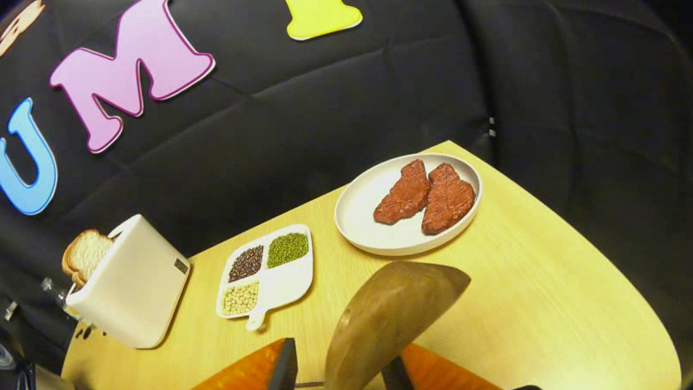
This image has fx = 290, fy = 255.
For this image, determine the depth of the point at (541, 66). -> Around 18.4 in.
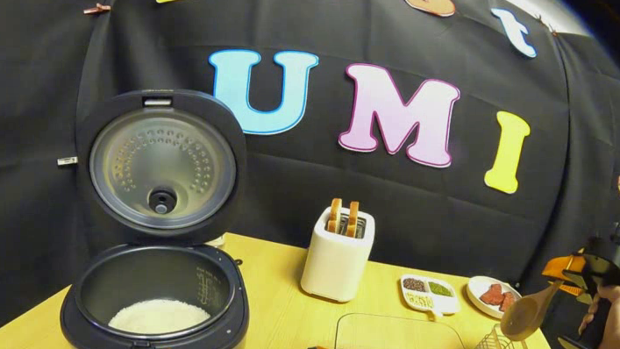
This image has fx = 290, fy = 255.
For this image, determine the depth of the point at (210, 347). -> Around 8.0 in.
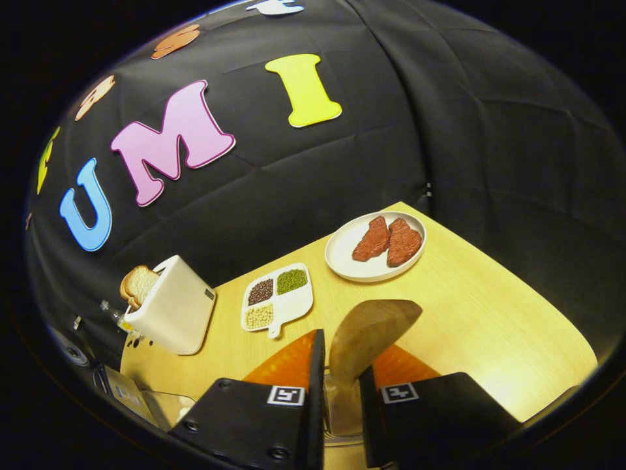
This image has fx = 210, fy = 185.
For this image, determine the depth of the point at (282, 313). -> Around 13.2 in.
